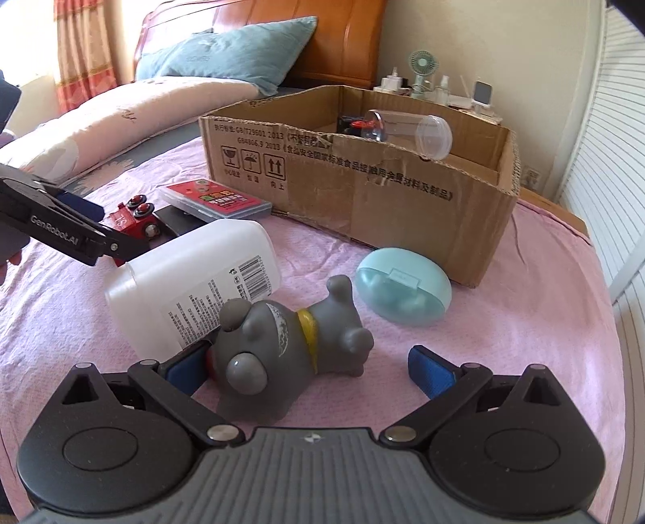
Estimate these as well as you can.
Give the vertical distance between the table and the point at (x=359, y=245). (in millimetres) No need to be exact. 0 mm
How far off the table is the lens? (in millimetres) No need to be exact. 137 mm
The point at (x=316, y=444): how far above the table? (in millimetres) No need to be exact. 76 mm
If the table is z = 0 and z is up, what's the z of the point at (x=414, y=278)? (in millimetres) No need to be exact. 21 mm
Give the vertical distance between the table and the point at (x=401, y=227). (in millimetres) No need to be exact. 29 mm
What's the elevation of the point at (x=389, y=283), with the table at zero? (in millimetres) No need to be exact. 19 mm
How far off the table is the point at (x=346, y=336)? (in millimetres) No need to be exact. 41 mm
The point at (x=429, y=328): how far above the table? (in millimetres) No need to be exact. 0 mm
